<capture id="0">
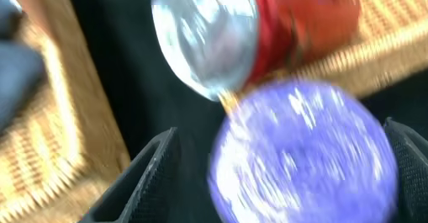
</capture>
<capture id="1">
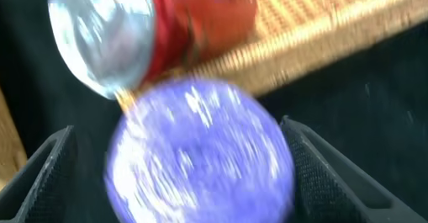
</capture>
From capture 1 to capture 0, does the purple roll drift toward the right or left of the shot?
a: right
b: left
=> a
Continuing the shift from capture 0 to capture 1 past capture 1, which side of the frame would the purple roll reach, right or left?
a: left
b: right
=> a
